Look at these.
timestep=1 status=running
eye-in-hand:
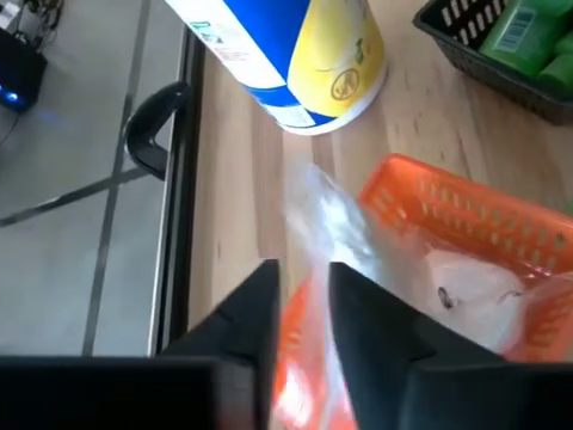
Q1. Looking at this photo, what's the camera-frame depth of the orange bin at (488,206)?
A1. 19.0 centimeters

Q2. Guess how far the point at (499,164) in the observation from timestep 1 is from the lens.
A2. 24.3 centimeters

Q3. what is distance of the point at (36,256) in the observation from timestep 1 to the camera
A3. 209.4 centimeters

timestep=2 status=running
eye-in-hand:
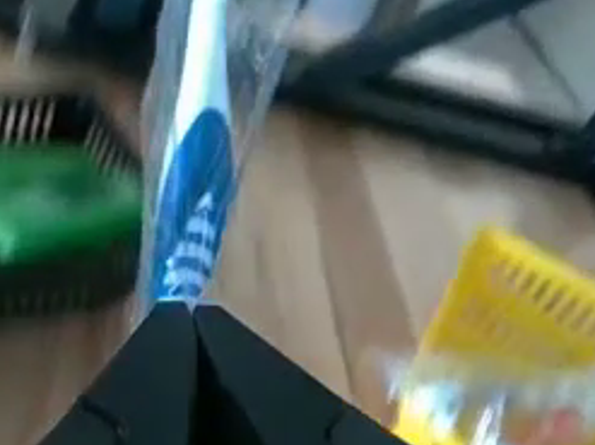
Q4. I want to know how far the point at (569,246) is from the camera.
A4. 55.0 centimeters

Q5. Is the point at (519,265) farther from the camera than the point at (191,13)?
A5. yes

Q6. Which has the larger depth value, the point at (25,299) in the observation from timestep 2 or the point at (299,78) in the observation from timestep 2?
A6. the point at (299,78) in the observation from timestep 2

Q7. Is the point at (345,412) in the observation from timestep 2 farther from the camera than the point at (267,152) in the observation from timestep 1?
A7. no

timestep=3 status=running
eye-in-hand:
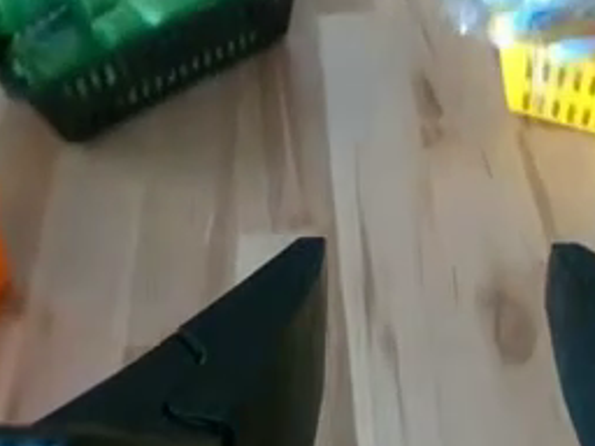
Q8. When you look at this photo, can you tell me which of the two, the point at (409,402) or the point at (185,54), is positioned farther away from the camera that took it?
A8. the point at (185,54)

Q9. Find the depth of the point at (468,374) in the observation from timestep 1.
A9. 4.5 centimeters

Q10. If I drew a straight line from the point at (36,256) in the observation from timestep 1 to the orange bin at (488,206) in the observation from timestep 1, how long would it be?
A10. 243.7 centimeters

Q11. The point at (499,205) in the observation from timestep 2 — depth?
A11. 56.0 centimeters

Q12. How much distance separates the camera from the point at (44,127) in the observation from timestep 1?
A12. 265.0 centimeters

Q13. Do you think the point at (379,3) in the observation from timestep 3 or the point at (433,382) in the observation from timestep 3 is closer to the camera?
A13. the point at (433,382) in the observation from timestep 3

